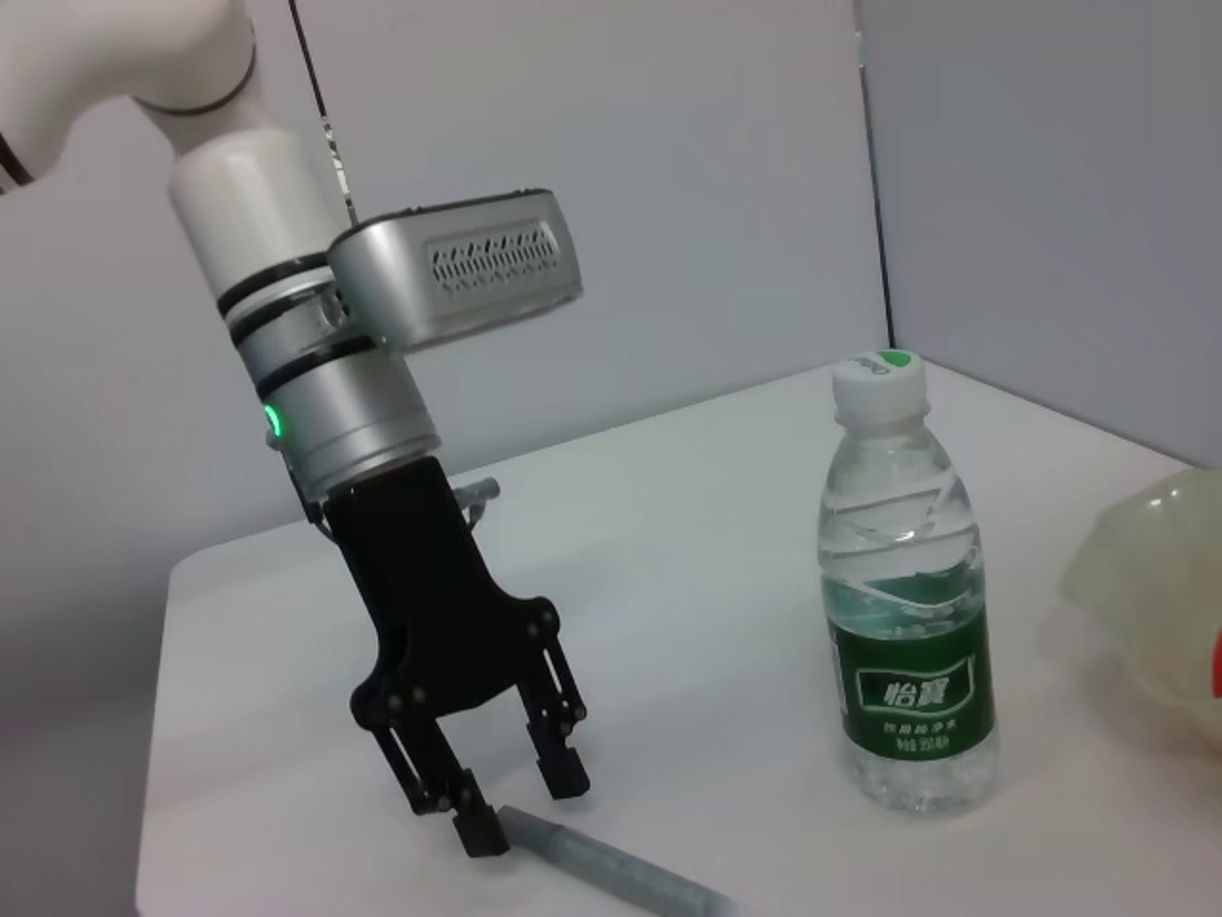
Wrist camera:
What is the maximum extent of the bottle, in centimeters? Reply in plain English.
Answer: The true length of the bottle, not its pixel size, is 17.8 cm.
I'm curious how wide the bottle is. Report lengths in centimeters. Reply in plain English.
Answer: The bottle has a width of 5.7 cm.
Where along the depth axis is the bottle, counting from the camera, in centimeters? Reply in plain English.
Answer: The bottle sits 41.3 cm from the camera.
